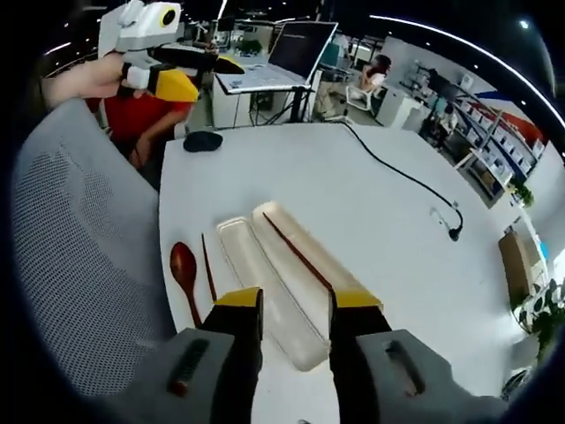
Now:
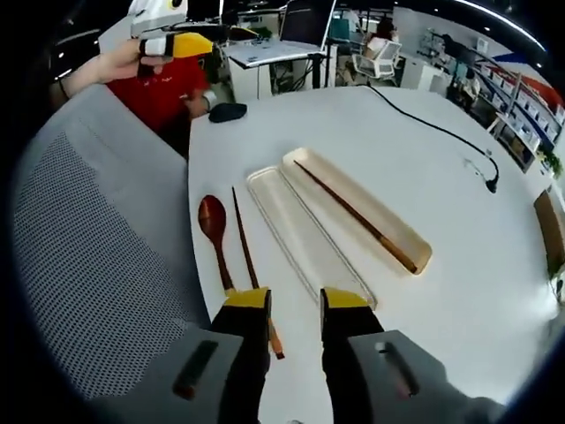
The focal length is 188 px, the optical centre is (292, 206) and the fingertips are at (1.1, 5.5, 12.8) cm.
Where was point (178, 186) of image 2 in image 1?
[149, 222]
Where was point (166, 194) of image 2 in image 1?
[137, 230]
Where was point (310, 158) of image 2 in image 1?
[278, 212]
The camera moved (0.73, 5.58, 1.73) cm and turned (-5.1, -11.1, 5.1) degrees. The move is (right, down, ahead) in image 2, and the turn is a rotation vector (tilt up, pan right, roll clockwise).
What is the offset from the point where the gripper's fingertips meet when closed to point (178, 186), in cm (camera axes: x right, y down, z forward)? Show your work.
Same point in image 1: (149, 222)
Lens distortion: too large to triangulate
Depth: about 27.6 cm
Right of the camera: about -19.3 cm
Down from the camera: about -3.3 cm
From the fingertips = (right, down, depth) - fingertips = (-19.3, -3.3, 27.6) - (1.1, 5.5, 12.8) = (-20.4, -8.8, 14.8) cm
If I closed now, would that point be between the fingertips? no
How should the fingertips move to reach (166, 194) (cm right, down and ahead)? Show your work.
Same point in image 1: (137, 230)
Lens distortion: too large to triangulate
Depth: about 24.1 cm
Right of the camera: about -19.4 cm
Down from the camera: about -1.8 cm
From the fingertips = (right, down, depth) - fingertips = (-19.4, -1.8, 24.1) - (1.1, 5.5, 12.8) = (-20.5, -7.3, 11.3) cm
If I closed now, would that point be between the fingertips? no
